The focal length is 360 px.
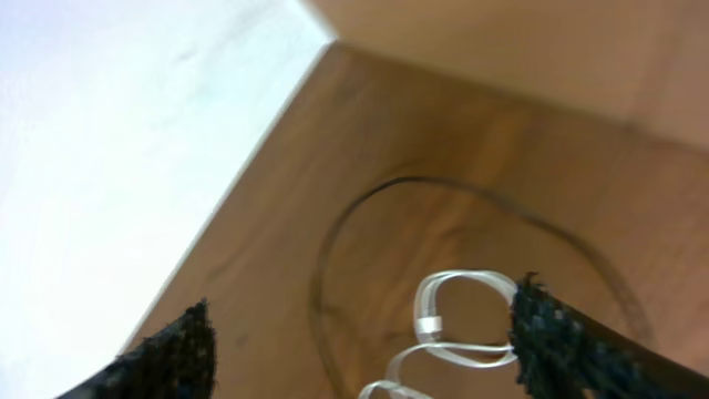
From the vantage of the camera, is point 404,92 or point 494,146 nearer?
point 494,146

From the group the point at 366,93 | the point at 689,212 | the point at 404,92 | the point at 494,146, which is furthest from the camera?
the point at 366,93

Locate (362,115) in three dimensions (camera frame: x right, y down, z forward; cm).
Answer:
(1.6, -10.8, 47.6)

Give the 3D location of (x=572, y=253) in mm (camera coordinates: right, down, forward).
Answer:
(189, 48, 305)

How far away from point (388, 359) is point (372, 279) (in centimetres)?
8.0

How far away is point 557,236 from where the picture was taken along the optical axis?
0.315 meters

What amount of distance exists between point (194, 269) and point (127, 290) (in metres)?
0.095

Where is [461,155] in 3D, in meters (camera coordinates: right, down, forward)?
(0.119, -0.045, 0.388)

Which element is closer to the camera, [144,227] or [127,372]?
[127,372]

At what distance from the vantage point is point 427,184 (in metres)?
0.395

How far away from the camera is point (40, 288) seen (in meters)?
0.435

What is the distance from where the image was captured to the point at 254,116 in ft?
1.734

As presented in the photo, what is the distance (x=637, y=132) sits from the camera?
0.312m

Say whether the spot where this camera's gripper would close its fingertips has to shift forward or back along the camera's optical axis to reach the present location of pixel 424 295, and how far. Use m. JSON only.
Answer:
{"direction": "forward", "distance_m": 0.259}

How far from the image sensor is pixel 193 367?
8.4 centimetres

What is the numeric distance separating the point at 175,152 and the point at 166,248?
0.497ft

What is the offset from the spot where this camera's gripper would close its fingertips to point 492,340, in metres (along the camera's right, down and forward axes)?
(0.123, 0.090, 0.217)

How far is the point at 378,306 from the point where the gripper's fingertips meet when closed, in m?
0.291

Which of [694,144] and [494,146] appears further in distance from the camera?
[494,146]

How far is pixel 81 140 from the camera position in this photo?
395 mm

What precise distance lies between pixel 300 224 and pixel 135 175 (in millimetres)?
217

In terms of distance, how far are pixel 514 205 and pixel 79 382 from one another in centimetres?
64.5

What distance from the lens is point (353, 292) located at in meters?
0.393

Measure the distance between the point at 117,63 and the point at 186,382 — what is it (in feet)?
1.369

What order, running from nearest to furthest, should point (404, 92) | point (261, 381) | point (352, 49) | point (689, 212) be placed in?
point (689, 212) < point (261, 381) < point (404, 92) < point (352, 49)

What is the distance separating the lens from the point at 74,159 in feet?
1.309

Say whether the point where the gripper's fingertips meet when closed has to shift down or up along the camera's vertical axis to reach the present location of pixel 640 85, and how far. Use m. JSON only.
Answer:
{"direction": "up", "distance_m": 0.119}
